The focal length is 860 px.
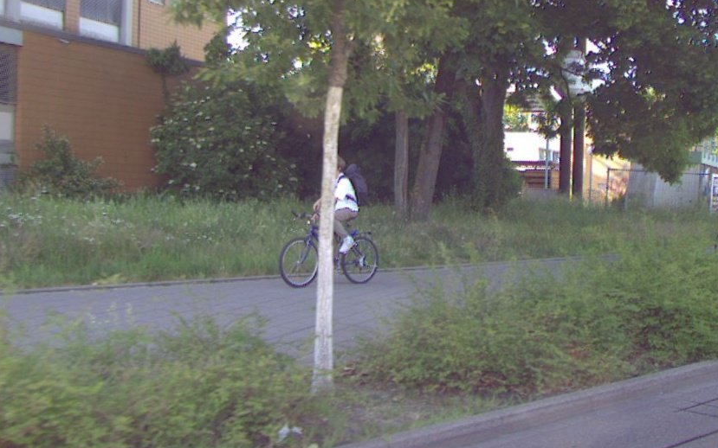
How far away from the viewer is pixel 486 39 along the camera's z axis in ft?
48.4

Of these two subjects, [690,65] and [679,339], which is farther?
[690,65]

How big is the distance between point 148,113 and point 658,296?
789 inches

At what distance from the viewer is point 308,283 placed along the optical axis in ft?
38.1

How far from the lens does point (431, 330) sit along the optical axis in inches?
276

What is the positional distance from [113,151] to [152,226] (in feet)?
36.8

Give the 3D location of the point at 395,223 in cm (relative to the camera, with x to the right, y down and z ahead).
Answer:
(75, -2, 1779)

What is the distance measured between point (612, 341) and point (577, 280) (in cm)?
121

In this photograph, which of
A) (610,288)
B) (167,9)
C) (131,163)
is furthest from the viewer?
(131,163)

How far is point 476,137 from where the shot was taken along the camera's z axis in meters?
25.0

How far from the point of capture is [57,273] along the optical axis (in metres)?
10.9

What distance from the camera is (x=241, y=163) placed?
25.1m

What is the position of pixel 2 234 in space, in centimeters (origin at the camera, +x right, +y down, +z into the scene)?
(-472, 14, 1159)

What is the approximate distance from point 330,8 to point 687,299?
14.0 ft

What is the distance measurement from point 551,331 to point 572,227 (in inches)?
502

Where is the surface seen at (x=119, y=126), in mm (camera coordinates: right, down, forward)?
(-6733, -2656, 24495)

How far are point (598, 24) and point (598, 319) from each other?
12.4m

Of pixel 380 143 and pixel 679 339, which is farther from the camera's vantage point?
pixel 380 143

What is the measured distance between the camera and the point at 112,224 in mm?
12681

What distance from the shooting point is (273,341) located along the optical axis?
7.96 metres

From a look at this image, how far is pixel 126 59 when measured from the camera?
24.6 meters

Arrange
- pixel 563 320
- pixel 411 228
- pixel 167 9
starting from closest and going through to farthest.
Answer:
1. pixel 167 9
2. pixel 563 320
3. pixel 411 228

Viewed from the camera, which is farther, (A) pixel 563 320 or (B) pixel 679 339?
(B) pixel 679 339
